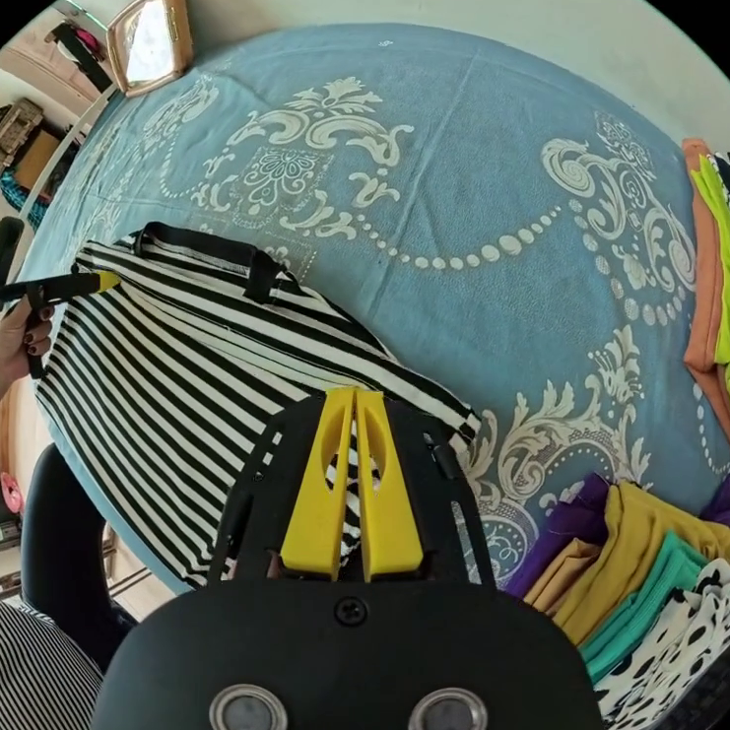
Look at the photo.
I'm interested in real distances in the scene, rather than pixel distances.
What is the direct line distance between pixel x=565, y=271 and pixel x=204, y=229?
My estimate is 39.3 cm.
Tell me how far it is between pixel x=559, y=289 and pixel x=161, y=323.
That's roughly 40.9 cm.
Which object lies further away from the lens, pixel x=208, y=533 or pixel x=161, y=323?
Pixel x=161, y=323 lies farther out.
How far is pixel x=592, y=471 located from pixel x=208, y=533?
About 37.3 cm apart.
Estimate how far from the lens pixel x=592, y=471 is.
18.4 cm, roughly.
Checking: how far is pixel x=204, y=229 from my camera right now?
Somewhere near 28.4 cm.
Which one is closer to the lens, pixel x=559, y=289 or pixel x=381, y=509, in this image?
Pixel x=381, y=509 is nearer the lens.
